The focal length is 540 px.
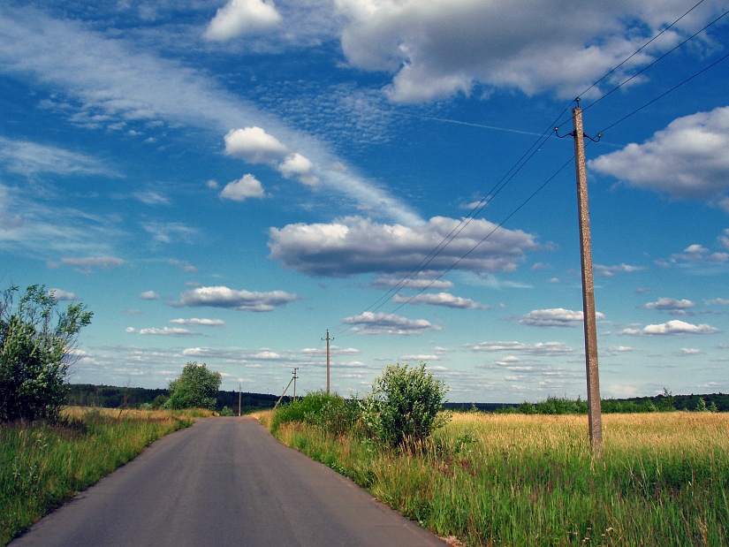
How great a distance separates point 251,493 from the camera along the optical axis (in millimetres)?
11352

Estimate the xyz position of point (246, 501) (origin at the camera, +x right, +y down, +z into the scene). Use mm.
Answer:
(-2295, 4419, 10438)

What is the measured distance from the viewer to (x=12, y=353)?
18.4 meters

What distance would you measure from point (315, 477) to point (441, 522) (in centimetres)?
632

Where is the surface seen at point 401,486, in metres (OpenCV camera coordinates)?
(0.72, 4.10, 10.38)

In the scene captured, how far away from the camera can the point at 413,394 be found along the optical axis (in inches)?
549

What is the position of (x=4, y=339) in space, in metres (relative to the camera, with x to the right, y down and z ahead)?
(-12.64, 2.33, 18.92)

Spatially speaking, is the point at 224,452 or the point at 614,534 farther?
the point at 224,452

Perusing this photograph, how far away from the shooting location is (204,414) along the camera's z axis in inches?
2933

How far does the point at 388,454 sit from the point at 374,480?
939 mm

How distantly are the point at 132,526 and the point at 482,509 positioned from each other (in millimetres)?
5421

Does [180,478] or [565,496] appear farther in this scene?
[180,478]

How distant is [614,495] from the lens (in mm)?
7941

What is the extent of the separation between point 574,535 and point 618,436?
40.5 feet

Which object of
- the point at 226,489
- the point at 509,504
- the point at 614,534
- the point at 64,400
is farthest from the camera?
the point at 64,400

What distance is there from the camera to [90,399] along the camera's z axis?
23.2 metres

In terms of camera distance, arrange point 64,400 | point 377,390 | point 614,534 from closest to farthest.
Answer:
point 614,534 < point 377,390 < point 64,400

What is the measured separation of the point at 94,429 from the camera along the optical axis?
20031mm

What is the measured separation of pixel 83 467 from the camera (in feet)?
42.4

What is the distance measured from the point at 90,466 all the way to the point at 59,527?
218 inches

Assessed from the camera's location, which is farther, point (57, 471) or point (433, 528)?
point (57, 471)

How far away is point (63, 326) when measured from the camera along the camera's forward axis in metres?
20.5

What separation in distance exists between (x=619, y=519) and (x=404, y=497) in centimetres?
424
